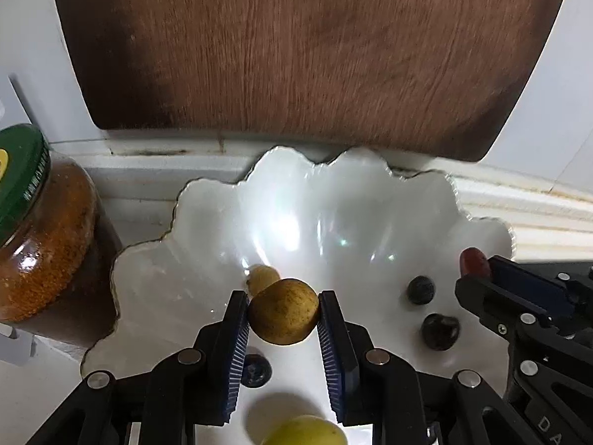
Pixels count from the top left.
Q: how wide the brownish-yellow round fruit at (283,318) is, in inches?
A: 1.1
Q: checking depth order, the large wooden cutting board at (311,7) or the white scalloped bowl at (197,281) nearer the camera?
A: large wooden cutting board
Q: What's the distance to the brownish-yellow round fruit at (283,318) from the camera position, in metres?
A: 0.105
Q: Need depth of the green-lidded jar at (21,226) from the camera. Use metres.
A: 0.096
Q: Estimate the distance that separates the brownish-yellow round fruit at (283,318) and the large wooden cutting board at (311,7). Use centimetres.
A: 13.3
